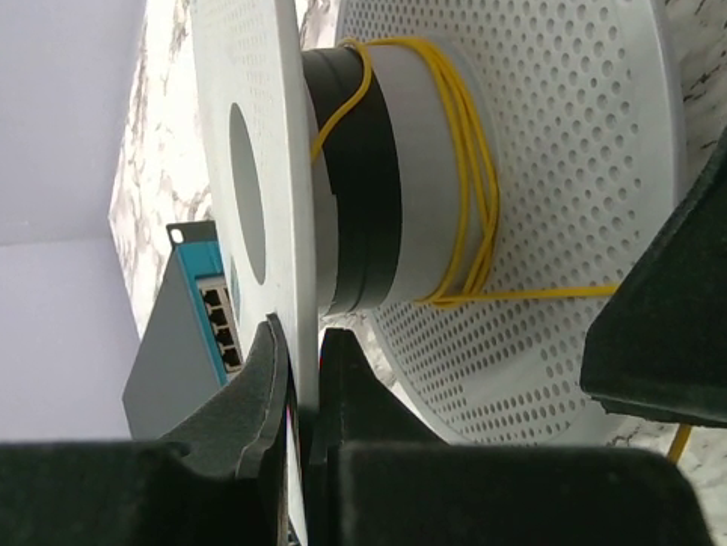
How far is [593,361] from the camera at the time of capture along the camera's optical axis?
0.367ft

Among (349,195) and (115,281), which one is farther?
(115,281)

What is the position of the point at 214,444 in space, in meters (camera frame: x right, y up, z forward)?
(-0.019, -0.022, 0.076)

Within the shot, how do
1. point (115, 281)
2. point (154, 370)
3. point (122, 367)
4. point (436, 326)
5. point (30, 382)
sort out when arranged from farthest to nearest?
point (115, 281)
point (122, 367)
point (30, 382)
point (154, 370)
point (436, 326)

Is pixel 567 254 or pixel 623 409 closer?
pixel 623 409

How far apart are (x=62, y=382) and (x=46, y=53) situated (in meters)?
0.368

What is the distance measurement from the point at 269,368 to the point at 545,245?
7.4 centimetres

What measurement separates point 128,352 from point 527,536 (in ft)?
2.526

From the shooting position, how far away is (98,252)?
787mm

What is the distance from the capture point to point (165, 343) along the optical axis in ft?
1.428

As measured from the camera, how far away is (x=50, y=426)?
2.140ft

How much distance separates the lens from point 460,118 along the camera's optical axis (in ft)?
0.518

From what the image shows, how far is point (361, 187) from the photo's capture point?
155mm

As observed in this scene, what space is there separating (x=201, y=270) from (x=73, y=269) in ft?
1.527

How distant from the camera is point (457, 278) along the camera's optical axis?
6.79 inches

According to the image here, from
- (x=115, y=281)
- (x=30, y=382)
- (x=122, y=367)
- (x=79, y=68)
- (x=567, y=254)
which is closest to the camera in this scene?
(x=567, y=254)

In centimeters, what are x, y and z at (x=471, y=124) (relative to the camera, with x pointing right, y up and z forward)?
(2.9, 4.0, 15.8)

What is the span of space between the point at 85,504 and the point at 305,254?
0.057 metres

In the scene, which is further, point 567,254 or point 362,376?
point 567,254

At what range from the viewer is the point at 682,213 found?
0.314 ft

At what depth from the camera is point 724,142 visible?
87 millimetres

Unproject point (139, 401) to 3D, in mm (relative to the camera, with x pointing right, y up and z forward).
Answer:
(-205, -118, 533)
